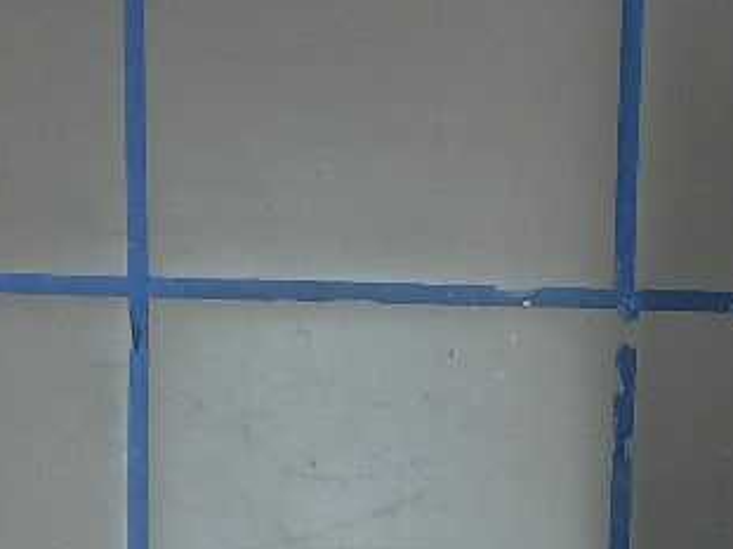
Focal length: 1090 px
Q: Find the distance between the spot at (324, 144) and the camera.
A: 53.3 centimetres.
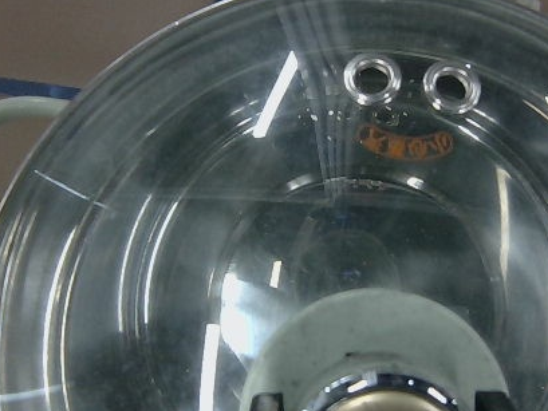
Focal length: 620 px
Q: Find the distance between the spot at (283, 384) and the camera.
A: 15.3 centimetres.
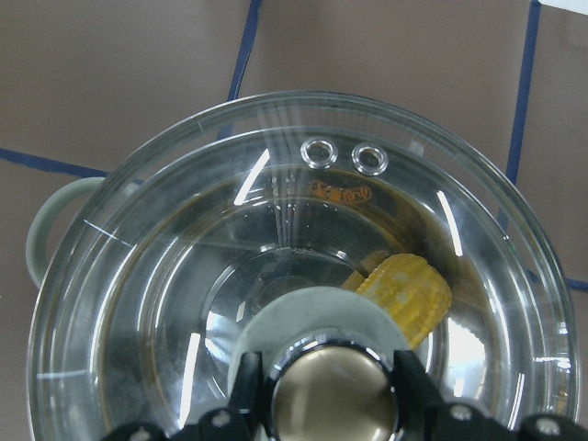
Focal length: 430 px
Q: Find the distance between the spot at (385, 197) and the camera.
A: 23.8 centimetres.
